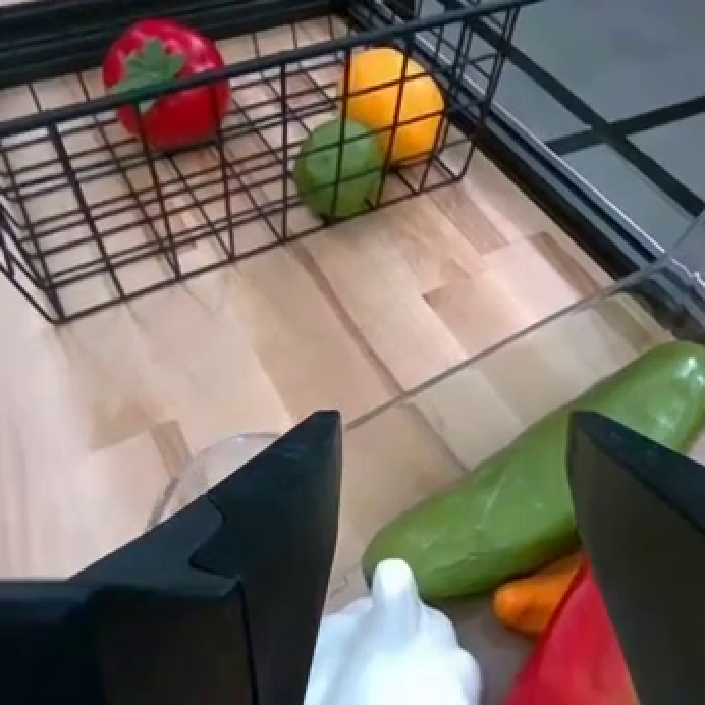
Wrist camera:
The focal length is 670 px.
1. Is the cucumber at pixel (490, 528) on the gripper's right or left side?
right
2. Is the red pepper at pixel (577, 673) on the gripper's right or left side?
right
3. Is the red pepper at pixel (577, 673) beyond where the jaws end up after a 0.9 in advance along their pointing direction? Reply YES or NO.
YES
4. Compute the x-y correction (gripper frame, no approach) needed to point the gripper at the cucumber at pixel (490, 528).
0.6 in to the right, 3.3 in down
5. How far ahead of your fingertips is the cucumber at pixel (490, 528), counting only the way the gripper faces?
3.5 in
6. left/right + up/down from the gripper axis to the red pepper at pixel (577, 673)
1.5 in to the right, 3.9 in down
